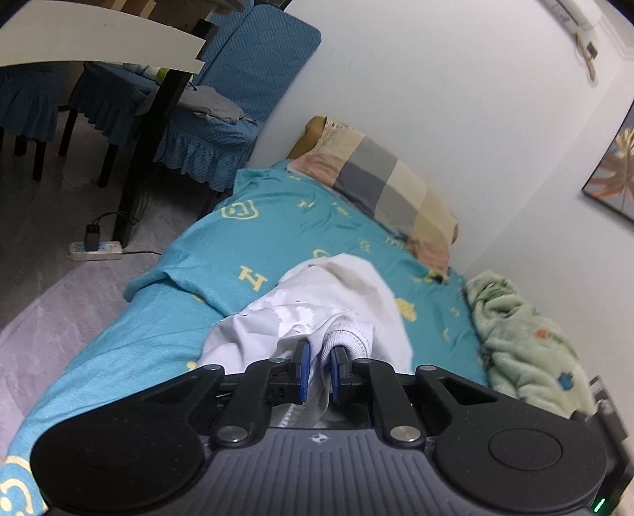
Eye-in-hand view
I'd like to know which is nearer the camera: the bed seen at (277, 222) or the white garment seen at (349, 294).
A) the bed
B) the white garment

B) the white garment

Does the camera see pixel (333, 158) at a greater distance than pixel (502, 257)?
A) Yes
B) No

B) No

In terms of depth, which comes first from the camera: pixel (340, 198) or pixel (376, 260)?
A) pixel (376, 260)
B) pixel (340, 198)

A) pixel (376, 260)

